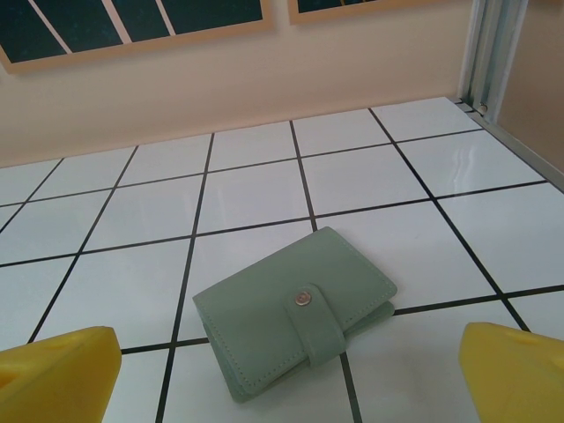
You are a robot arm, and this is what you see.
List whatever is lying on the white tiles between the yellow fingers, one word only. Wallet
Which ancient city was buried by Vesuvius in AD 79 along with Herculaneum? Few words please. Pompeii
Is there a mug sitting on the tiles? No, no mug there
Estimate how far the card holder at (264, 335) sits to the left or right of the gripper tips. In millimetres, please. Close to 12 millimetres to the left.
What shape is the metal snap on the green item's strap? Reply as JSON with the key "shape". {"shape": "round"}
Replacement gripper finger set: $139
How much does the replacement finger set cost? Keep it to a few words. $139
